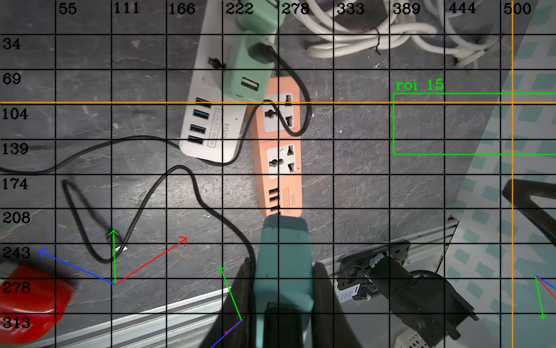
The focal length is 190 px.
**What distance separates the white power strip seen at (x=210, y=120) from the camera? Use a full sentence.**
The estimated depth of the white power strip seen at (x=210, y=120) from the camera is 17.3 centimetres.

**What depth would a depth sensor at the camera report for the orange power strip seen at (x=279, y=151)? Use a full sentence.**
Judging by eye, the orange power strip seen at (x=279, y=151) is 21.0 centimetres from the camera.

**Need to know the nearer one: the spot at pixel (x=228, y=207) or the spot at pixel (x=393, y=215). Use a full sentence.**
The nearer to the camera, of the spot at pixel (x=228, y=207) and the spot at pixel (x=393, y=215), is the spot at pixel (x=228, y=207).

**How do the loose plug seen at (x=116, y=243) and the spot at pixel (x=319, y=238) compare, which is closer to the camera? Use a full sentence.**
Between the spot at pixel (x=319, y=238) and the loose plug seen at (x=116, y=243), the nearer to the camera turns out to be the loose plug seen at (x=116, y=243).

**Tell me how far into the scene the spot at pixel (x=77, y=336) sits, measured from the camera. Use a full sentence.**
The camera is separated from the spot at pixel (x=77, y=336) by 21.6 centimetres.

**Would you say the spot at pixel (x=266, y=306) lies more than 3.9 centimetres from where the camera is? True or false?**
true

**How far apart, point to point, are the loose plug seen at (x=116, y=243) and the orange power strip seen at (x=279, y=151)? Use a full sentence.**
The segment joining the loose plug seen at (x=116, y=243) and the orange power strip seen at (x=279, y=151) has a length of 19.4 centimetres.

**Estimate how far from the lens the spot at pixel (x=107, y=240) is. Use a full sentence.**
Along the camera's viewing axis, the spot at pixel (x=107, y=240) is 19.7 centimetres out.

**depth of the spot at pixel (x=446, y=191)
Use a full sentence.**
The spot at pixel (x=446, y=191) appears at a camera distance of 45.8 centimetres.

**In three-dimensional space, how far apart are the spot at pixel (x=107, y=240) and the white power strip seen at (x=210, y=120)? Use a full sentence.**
From the spot at pixel (x=107, y=240) to the white power strip seen at (x=210, y=120) it is 15.8 centimetres.

